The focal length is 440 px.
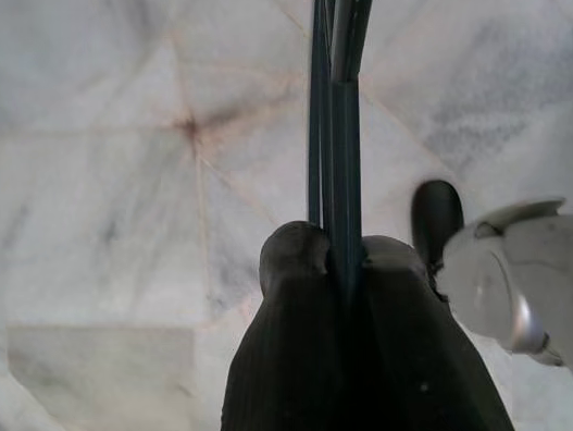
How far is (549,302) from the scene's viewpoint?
0.210 meters

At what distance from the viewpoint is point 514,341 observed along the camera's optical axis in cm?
24.3

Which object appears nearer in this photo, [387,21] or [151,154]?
[387,21]

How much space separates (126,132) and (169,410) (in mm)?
451

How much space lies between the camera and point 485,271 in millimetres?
279

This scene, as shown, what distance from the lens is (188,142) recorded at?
67.8 cm

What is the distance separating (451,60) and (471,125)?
0.307 feet

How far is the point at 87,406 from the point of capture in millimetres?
745

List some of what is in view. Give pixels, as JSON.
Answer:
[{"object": "black hanger", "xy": [334, 119]}]

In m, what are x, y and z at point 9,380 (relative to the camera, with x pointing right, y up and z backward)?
(-0.477, -0.284, -0.770)

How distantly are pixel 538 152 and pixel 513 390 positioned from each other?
337mm

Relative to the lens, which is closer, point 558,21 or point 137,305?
point 558,21

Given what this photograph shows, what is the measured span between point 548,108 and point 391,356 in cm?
64.4

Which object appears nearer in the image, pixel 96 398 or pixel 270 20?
pixel 270 20

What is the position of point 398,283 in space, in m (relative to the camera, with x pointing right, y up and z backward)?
(0.019, -0.011, -0.073)

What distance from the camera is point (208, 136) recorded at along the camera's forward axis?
67.2 cm

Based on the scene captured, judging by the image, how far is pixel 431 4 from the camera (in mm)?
602

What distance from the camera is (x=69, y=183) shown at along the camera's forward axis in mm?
724
